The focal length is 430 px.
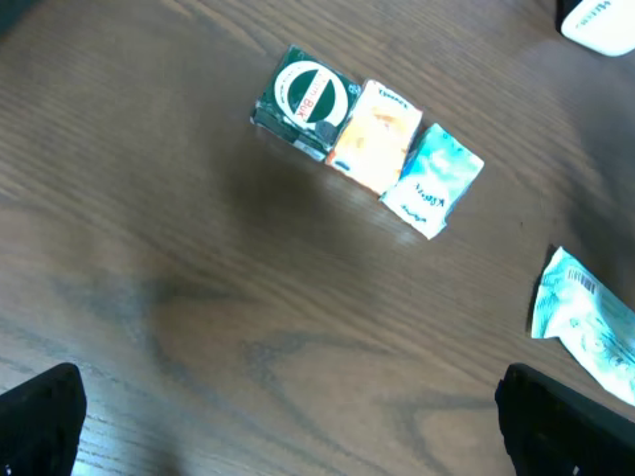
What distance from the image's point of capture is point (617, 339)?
0.378 metres

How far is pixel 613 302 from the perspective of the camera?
0.390m

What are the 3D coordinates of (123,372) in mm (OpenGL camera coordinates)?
(-115, -79, -245)

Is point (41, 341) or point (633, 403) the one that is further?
point (633, 403)

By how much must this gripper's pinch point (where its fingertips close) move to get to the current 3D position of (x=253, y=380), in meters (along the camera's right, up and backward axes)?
(-0.033, -0.057, -0.176)

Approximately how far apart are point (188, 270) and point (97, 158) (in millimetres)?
94

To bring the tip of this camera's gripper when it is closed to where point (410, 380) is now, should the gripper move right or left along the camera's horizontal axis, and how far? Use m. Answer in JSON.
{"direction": "right", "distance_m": 0.074}

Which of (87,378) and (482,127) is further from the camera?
(482,127)

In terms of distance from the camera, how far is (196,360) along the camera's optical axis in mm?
262

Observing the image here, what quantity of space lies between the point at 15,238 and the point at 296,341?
0.185 m

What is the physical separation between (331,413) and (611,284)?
0.963 feet

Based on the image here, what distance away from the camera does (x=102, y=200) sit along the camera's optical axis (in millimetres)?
264

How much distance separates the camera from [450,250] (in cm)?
35.1

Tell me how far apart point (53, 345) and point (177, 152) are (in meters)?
0.143

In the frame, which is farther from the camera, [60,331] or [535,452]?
[60,331]

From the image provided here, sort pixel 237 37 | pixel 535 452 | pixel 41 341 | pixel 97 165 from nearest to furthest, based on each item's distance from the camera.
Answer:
pixel 535 452, pixel 41 341, pixel 97 165, pixel 237 37

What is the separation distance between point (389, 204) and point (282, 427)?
0.576ft

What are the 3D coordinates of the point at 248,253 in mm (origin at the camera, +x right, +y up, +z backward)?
(-48, -10, -290)

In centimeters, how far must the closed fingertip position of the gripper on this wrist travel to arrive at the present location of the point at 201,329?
18.6

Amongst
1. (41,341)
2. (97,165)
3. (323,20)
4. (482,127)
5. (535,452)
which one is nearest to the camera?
(535,452)

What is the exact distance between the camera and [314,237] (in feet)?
1.021

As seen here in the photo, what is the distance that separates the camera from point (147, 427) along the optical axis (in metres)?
0.243

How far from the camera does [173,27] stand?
31.2 cm

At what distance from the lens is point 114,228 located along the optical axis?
26.2cm

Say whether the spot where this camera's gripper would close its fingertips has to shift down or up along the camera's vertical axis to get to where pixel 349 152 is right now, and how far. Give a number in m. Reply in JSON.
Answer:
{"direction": "up", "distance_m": 0.095}

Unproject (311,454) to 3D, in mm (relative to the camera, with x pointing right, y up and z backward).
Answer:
(-4, -138, -273)

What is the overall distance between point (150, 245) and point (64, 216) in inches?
2.14
